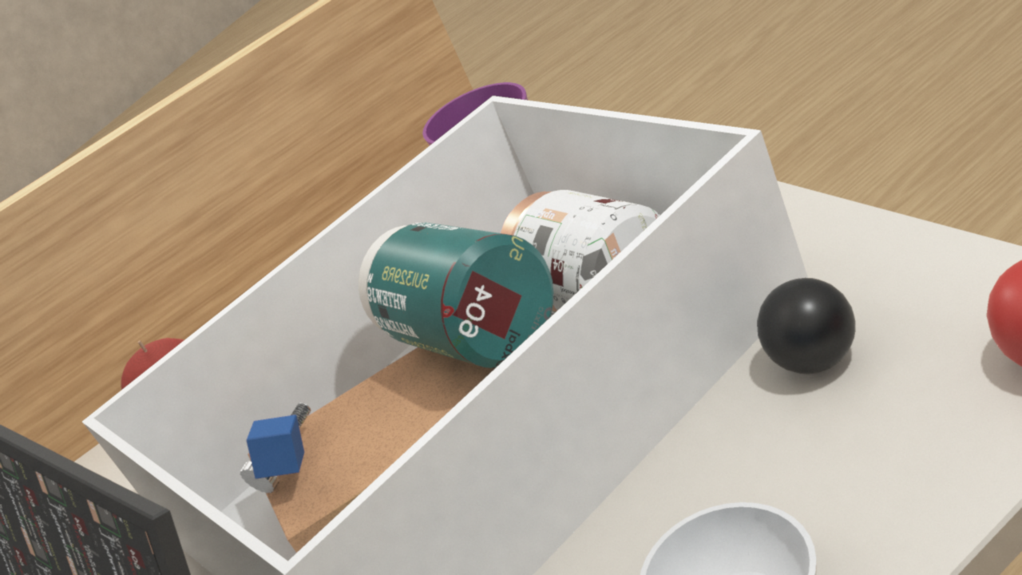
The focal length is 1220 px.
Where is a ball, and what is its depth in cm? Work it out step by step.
Position in the image: (806, 326)
Endpoints: (757, 326), (855, 326)
Span in the image = 855 − 757 = 98 px
Actual span ≈ 5.5 cm
Depth = focal length × actual span ÷ span in the image = 1220 × 5.5 ÷ 98 = 68.5 cm
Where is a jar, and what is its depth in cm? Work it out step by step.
Position in the image: (456, 291)
Endpoints: (445, 354), (466, 228)
Span in the image = √((466 − 445)² + (354 − 228)²) = 128 px
Actual span ≈ 7.8 cm
Depth = focal length × actual span ÷ span in the image = 1220 × 7.8 ÷ 128 = 74.3 cm
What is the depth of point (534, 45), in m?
3.176
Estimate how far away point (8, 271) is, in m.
1.053
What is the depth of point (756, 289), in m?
0.765
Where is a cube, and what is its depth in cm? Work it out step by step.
Position in the image: (275, 446)
Endpoints: (271, 419), (279, 475)
Span in the image = √((279 − 271)² + (475 − 419)²) = 57 px
Actual span ≈ 3.4 cm
Depth = focal length × actual span ÷ span in the image = 1220 × 3.4 ÷ 57 = 72.8 cm
